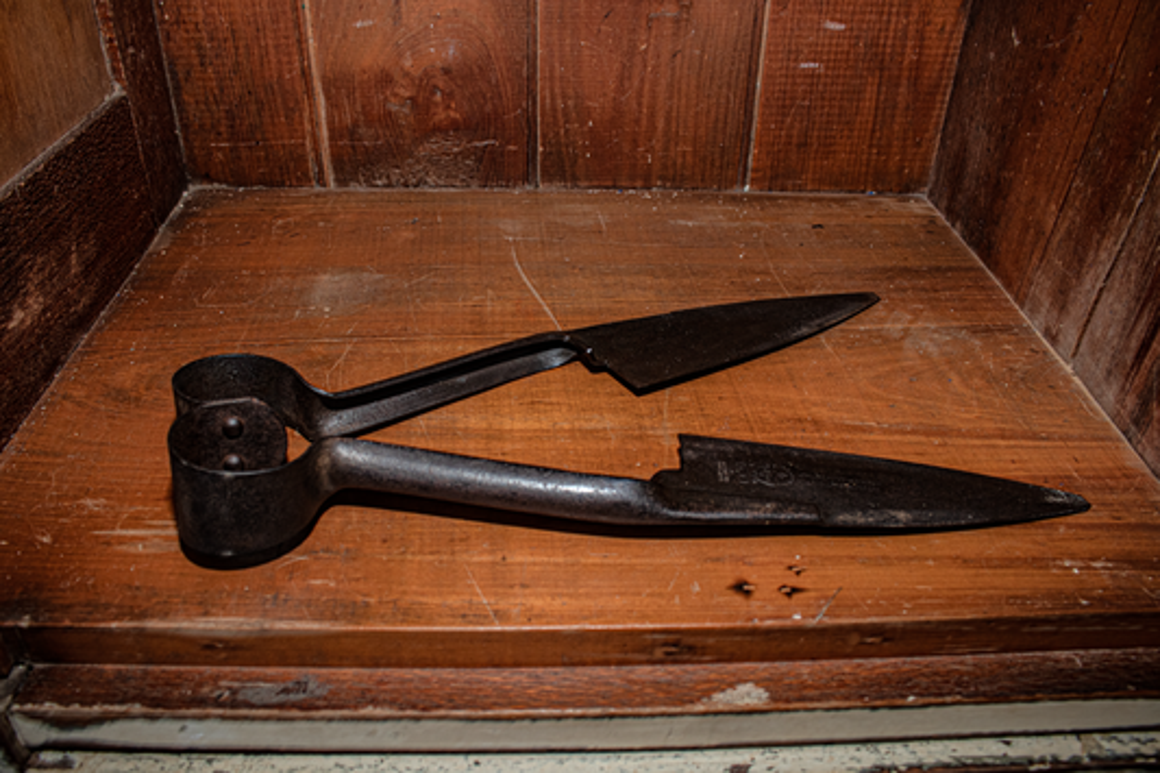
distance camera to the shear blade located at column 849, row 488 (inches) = 17.1
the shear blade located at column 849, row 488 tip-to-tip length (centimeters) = 15.1
